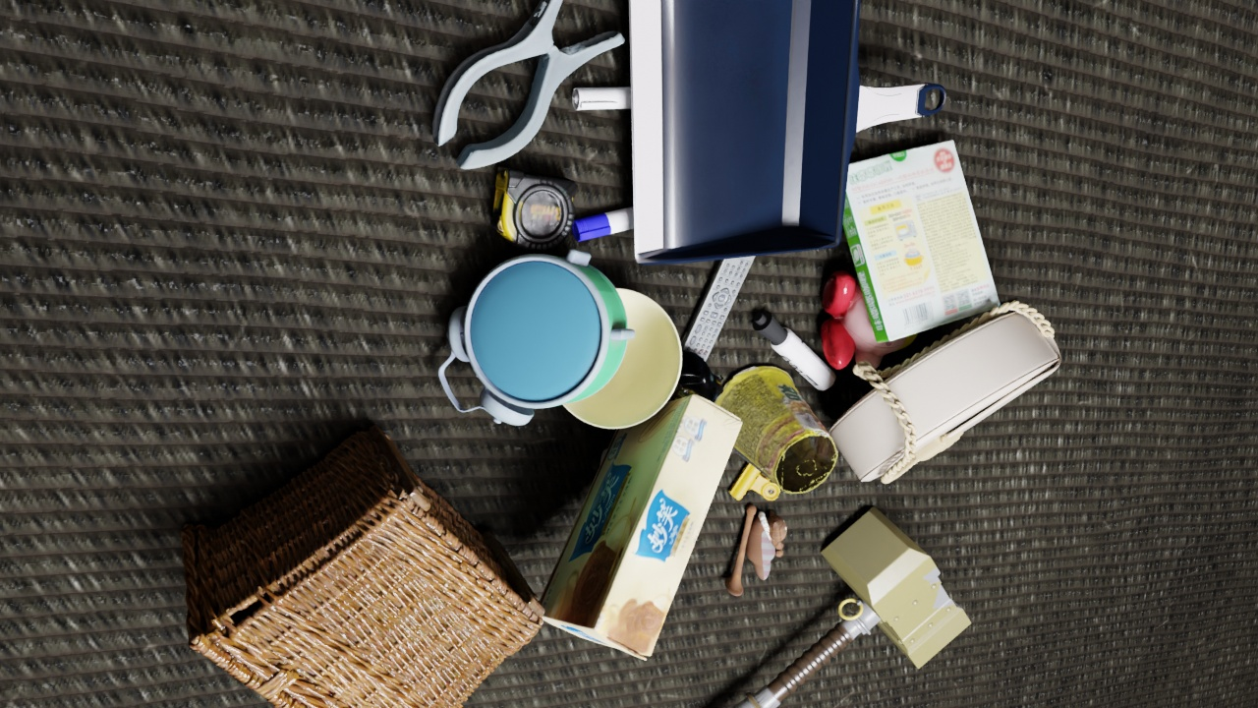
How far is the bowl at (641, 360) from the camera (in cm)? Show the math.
Opposite edges: (653, 300), (596, 427)
Actual size ≈ 12.2 cm
Size in the image = sqrt((653 - 596)^2 + (427 - 300)^2) = 139 px
Focal length ≈ 900 px
Distance from the camera = focal length * actual size / size in the image = 900 * 12.2 / 139 = 79.0 cm
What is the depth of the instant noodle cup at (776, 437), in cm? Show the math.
Opposite edges: (735, 372), (813, 489)
Actual size ≈ 13.8 cm
Size in the image = sqrt((813 - 735)^2 + (489 - 372)^2) = 141 px
Distance from the camera = focal length * actual size / size in the image = 900 * 13.8 / 141 = 88.1 cm
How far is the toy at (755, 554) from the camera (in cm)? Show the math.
Opposite edges: (756, 506), (732, 595)
Actual size ≈ 10.2 cm
Size in the image = sqrt((756 - 732)^2 + (595 - 506)^2) = 92 px
Distance from the camera = focal length * actual size / size in the image = 900 * 10.2 / 92 = 99.8 cm
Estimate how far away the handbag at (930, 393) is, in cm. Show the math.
Opposite edges: (837, 447), (1049, 321)
Actual size ≈ 24.8 cm
Size in the image = sqrt((1049 - 837)^2 + (447 - 321)^2) = 247 px
Distance from the camera = focal length * actual size / size in the image = 900 * 24.8 / 247 = 90.4 cm
